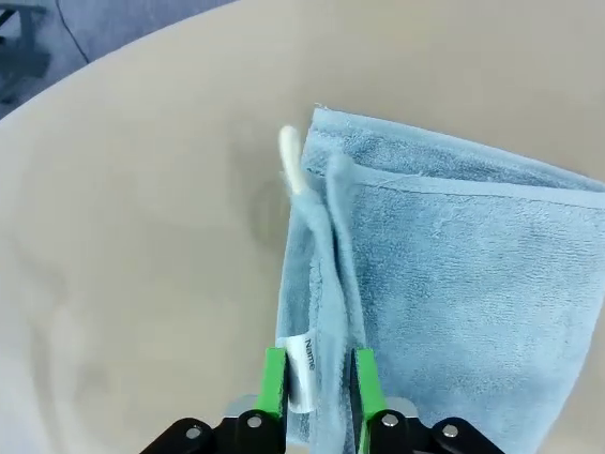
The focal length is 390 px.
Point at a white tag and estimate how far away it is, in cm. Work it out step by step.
Pixel: (299, 347)
Edges: (296, 335), (302, 412)
Span in the image = √((302 - 296)² + (412 - 335)²) = 77 px
True span ≈ 2.9 cm
Depth = focal length × true span / span in the image = 390 × 2.9 / 77 = 14.7 cm
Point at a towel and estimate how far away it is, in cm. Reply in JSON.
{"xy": [453, 256], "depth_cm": 17.4}
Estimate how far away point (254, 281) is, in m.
0.21
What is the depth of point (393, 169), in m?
0.17
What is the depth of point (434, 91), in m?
0.17
